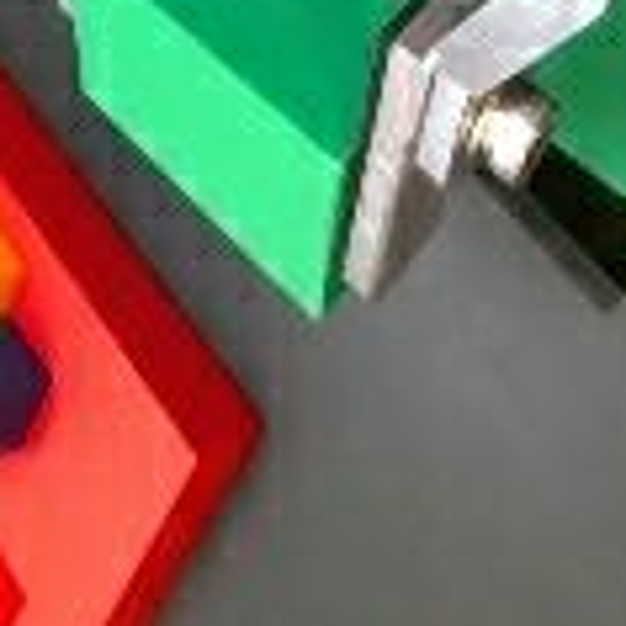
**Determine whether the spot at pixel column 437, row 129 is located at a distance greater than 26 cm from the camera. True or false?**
false

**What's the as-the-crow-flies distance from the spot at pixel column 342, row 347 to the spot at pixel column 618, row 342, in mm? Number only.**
97

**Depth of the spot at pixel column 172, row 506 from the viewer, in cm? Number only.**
30.7

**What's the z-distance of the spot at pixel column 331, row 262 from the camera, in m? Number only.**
0.142

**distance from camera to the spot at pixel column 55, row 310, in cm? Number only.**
32.1

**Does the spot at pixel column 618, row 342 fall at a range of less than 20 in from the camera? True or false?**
true

